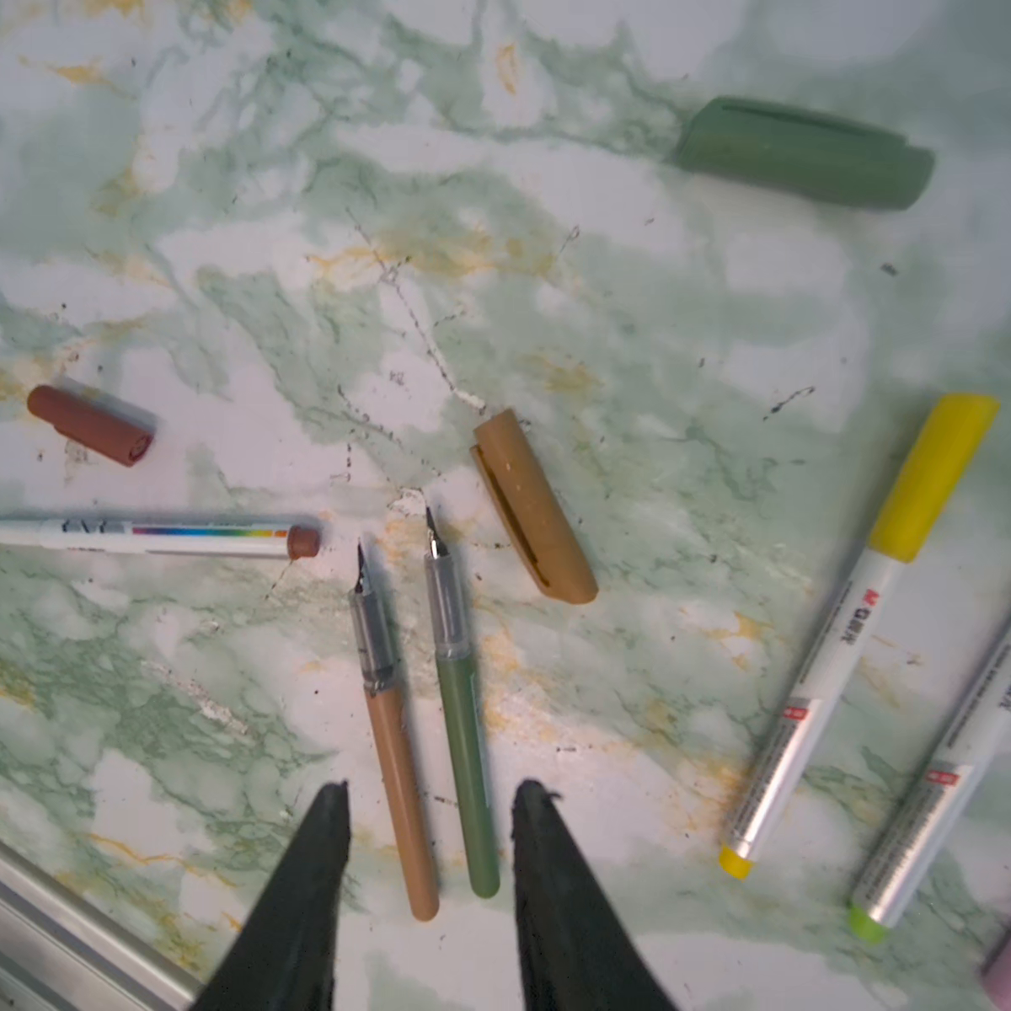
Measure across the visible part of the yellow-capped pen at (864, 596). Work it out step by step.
True span ≈ 14.2 cm
Edges: (720, 865), (973, 394)
Span in pixels = √((973 − 720)² + (865 − 394)²) = 535 px
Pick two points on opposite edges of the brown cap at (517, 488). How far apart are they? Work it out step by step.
True span ≈ 5.6 cm
Edges: (485, 423), (575, 603)
Span in pixels = √((575 − 485)² + (603 − 423)²) = 201 px
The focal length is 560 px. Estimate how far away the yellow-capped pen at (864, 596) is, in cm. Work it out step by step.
Depth = focal length × true span ÷ span in pixels = 560 × 14.2 ÷ 535 = 14.9 cm
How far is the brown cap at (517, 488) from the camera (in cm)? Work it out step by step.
Depth = focal length × true span ÷ span in pixels = 560 × 5.6 ÷ 201 = 15.6 cm
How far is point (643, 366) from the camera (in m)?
0.162
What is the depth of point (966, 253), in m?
0.145
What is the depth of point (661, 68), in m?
0.151
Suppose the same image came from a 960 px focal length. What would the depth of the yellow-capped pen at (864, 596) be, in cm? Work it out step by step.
Depth = focal length × true span ÷ span in pixels = 960 × 14.2 ÷ 535 = 25.5 cm
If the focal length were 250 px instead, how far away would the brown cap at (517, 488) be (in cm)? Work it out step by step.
Depth = focal length × true span ÷ span in pixels = 250 × 5.6 ÷ 201 = 7.0 cm
